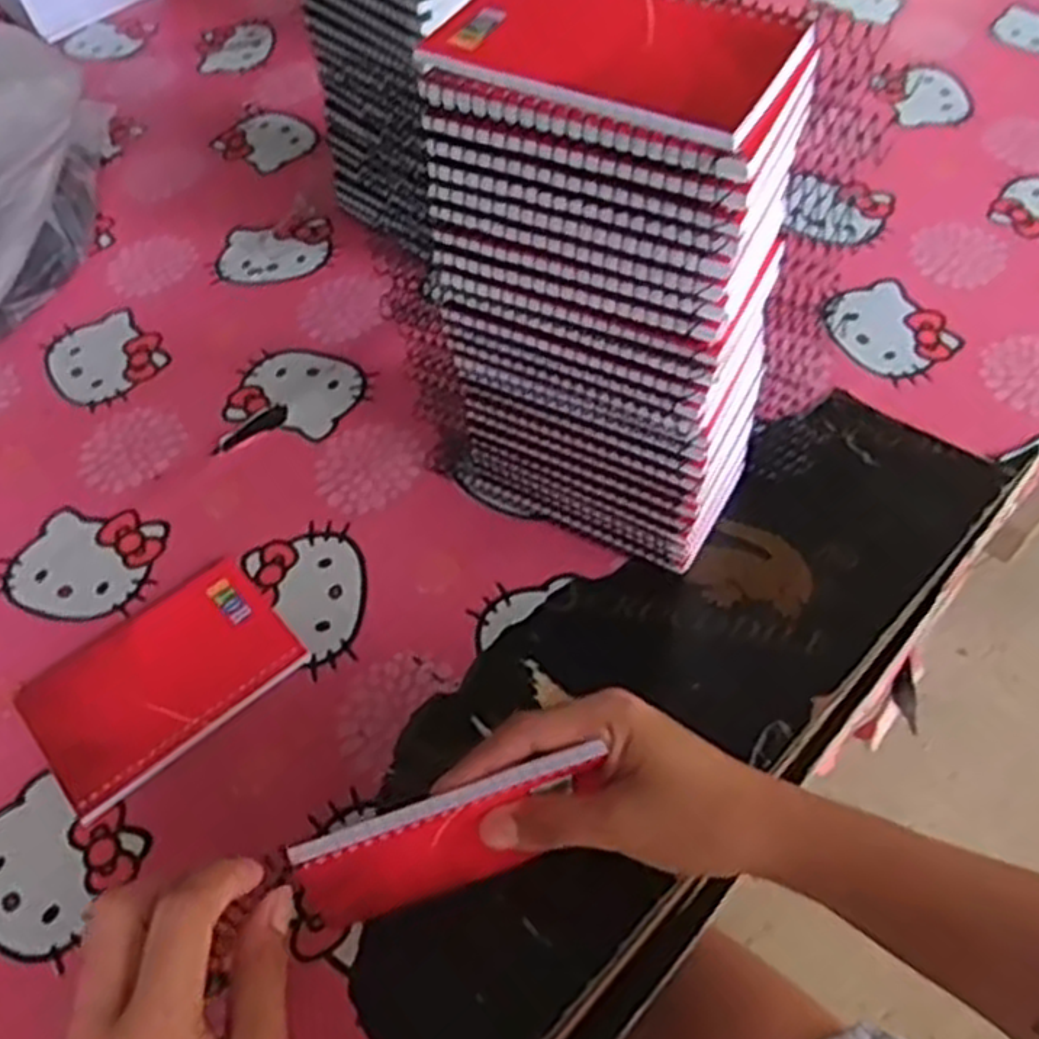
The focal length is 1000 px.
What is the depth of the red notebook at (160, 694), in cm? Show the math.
Edges: (47, 767), (272, 603)
True size ≈ 14.4 cm
Size in the image = √((272 − 47)² + (767 − 603)²) = 278 px
Distance from the camera = focal length × true size / size in the image = 1000 × 14.4 / 278 = 51.8 cm
